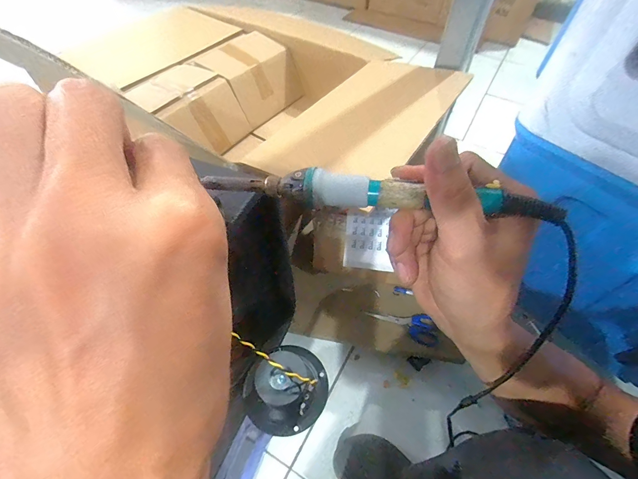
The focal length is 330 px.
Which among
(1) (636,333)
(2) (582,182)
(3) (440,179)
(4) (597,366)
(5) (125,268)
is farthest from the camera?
(4) (597,366)

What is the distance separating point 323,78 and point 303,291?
0.518 m

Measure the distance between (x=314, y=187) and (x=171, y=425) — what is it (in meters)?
0.132

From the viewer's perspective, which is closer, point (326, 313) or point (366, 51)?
point (326, 313)

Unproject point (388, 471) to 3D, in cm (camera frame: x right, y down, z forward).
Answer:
(13.1, 43.6, 61.8)

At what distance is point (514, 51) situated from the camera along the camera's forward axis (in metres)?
1.779

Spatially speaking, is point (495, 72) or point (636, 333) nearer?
point (636, 333)

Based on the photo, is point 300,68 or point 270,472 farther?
point 300,68

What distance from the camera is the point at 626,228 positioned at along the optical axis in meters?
0.469

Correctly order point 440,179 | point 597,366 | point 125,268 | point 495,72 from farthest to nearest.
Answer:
1. point 495,72
2. point 597,366
3. point 440,179
4. point 125,268

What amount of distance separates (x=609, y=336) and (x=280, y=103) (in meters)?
0.825

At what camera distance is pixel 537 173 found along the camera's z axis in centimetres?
51.5

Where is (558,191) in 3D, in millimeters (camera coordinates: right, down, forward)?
(370, -74, 507)

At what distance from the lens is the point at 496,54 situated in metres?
1.747

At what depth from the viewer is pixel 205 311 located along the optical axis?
0.089 meters

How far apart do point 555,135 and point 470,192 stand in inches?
16.12

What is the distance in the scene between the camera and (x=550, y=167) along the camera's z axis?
0.492 metres

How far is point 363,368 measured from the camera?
2.373ft

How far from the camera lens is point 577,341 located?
2.064ft

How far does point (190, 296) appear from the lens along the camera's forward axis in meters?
0.085

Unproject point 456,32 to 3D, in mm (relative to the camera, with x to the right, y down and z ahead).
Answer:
(248, -374, 594)

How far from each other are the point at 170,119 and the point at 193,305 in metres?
0.627

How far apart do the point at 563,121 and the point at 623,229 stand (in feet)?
0.617
